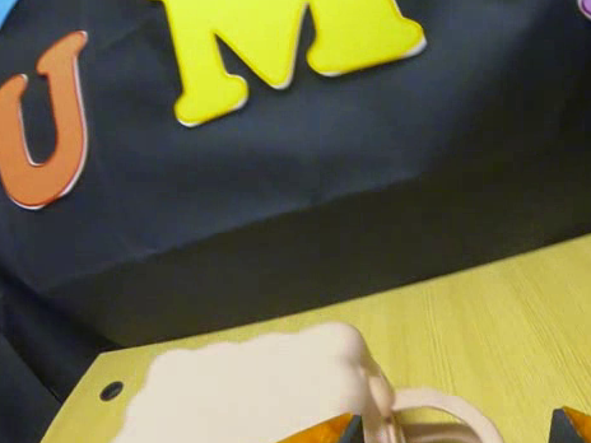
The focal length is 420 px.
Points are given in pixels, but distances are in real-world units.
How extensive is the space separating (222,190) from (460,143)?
0.945 ft

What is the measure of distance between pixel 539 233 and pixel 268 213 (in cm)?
33.8

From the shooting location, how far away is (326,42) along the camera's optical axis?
414 mm

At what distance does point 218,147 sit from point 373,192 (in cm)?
19.8

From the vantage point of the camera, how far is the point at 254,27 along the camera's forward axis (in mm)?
427

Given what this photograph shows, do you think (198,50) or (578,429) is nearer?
(578,429)

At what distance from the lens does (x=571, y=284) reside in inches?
14.50

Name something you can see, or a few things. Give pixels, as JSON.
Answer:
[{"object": "small pale pink suitcase", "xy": [226, 395]}]

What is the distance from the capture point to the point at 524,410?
25.3cm

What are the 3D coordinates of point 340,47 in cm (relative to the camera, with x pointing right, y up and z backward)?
(3.3, 21.7, -41.2)

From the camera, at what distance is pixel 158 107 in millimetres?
481

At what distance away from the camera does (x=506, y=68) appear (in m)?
0.38

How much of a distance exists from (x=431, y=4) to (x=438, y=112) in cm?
14.6

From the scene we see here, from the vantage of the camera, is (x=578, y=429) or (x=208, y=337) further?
(x=208, y=337)

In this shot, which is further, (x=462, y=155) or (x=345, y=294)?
(x=345, y=294)

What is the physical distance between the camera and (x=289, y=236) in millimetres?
494

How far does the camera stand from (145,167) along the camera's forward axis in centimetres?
50.9

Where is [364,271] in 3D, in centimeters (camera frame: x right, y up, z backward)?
(8.5, -7.1, -49.3)
